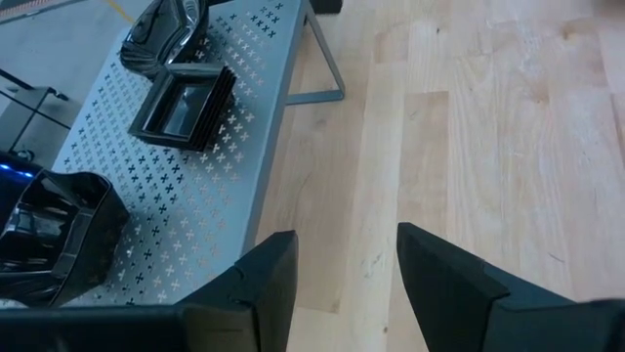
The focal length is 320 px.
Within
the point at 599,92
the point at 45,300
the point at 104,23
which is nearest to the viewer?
the point at 45,300

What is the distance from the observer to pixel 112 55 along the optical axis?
33.8 cm

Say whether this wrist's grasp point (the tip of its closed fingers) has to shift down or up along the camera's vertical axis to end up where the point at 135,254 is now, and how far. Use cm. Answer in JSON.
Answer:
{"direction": "down", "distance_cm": 3.3}

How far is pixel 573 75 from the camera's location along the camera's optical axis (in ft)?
1.02

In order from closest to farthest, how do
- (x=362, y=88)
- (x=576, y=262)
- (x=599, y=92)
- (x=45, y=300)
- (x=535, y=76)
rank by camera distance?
(x=45, y=300) → (x=576, y=262) → (x=599, y=92) → (x=535, y=76) → (x=362, y=88)

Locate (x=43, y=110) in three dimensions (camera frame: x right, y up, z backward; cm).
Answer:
(-206.8, 52.0, -238.1)

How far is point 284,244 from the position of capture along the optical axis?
88 mm

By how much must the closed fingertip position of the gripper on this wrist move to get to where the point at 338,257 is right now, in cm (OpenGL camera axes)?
(1.4, -6.1, -21.3)

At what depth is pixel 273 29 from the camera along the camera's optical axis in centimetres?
26.0

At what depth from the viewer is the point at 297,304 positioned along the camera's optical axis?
31.8cm

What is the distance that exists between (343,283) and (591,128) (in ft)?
0.89

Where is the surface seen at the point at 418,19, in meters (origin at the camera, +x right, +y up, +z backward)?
(0.135, 0.209, -0.409)

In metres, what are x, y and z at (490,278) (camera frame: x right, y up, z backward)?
(0.037, -0.021, -0.066)

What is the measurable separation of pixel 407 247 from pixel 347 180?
260mm

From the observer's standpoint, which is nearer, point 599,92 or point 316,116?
point 599,92

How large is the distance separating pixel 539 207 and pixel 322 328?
225 millimetres

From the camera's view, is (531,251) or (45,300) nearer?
(45,300)

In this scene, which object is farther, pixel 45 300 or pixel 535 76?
pixel 535 76

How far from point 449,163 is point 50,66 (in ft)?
11.24

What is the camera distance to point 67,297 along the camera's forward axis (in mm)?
185

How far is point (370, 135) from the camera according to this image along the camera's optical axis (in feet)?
1.20

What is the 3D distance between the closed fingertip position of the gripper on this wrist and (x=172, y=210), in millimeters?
155

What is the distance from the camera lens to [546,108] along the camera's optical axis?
1.012 feet

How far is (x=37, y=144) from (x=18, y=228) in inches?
106.64

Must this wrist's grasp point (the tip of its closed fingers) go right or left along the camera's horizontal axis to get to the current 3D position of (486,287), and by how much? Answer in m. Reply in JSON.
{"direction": "right", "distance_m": 0.024}

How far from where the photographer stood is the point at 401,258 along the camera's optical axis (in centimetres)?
10.0

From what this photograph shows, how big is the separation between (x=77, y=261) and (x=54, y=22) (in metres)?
3.93
